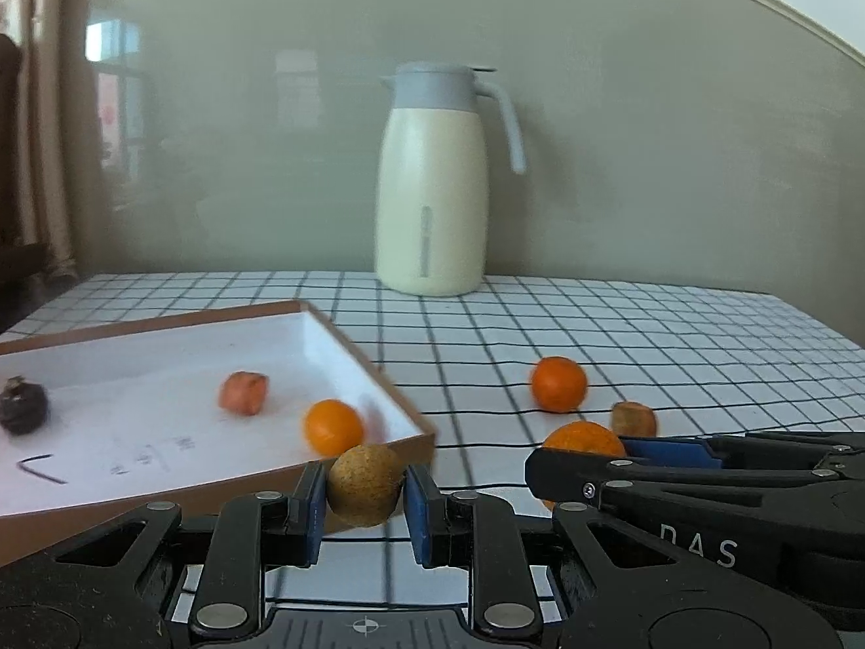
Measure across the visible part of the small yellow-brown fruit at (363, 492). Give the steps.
Physical span ≈ 2.4 cm
Opposite edges: (362, 526), (366, 444)
Span in the image = √((366 − 362)² + (526 − 444)²) = 82 px
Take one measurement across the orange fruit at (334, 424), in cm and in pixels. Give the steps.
Physical span ≈ 3.1 cm
Opposite edges: (307, 440), (356, 413)
Span in the image = √((356 − 307)² + (440 − 413)²) = 56 px
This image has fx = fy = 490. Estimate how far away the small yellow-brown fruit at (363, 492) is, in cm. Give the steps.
Depth = focal length × physical span ÷ span in the image = 490 × 2.4 ÷ 82 = 14.3 cm
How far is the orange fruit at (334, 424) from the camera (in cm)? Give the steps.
Depth = focal length × physical span ÷ span in the image = 490 × 3.1 ÷ 56 = 27.1 cm
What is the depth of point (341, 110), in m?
0.60
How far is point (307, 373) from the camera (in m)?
0.37
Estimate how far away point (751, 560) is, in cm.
6.7
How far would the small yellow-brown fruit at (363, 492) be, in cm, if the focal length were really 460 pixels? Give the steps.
Depth = focal length × physical span ÷ span in the image = 460 × 2.4 ÷ 82 = 13.5 cm
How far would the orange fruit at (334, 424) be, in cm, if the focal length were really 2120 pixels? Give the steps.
Depth = focal length × physical span ÷ span in the image = 2120 × 3.1 ÷ 56 = 117.4 cm
